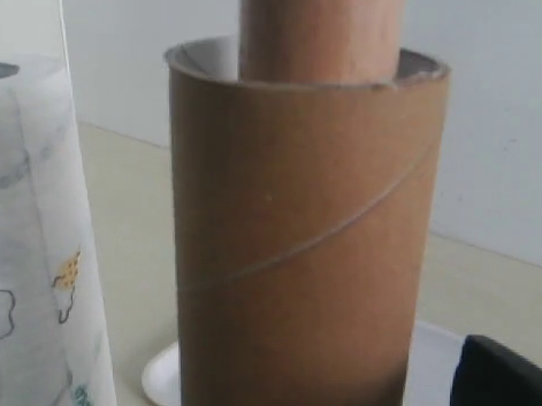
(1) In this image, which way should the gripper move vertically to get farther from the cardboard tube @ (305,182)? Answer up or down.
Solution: Down
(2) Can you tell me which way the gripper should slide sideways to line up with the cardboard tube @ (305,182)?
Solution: Right
